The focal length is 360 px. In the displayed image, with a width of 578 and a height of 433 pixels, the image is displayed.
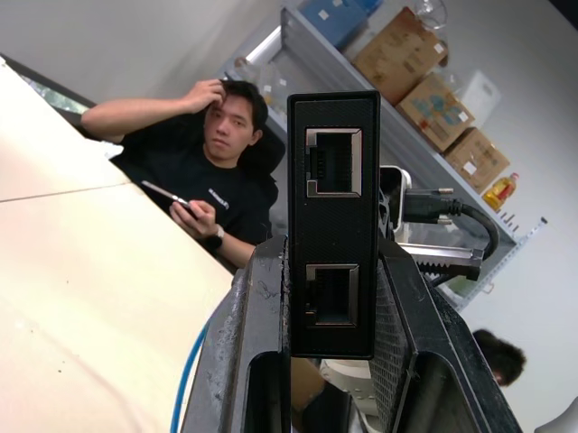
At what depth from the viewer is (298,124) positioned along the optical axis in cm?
7.9

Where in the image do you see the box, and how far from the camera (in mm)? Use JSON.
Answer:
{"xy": [331, 216], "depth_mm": 80}

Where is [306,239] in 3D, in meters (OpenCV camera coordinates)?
(0.004, 0.005, 0.081)

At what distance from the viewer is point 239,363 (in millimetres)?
59

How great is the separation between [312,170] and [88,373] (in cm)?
25.2

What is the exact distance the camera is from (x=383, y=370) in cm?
7.3

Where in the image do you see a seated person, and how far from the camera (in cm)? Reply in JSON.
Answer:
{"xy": [194, 170], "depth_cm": 102.0}

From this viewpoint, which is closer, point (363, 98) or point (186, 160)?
point (363, 98)

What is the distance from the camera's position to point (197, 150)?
3.394ft

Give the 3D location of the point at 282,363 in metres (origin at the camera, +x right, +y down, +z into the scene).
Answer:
(-0.001, 0.025, 0.060)

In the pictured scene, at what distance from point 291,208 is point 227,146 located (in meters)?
0.981

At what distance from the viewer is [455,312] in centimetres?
6.8

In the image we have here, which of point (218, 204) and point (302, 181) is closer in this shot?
point (302, 181)

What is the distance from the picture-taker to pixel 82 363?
0.821 ft

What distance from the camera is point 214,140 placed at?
3.305 ft

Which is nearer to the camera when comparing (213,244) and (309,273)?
(309,273)

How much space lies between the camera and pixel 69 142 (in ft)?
1.873

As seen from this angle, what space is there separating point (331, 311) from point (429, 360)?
0.026 meters
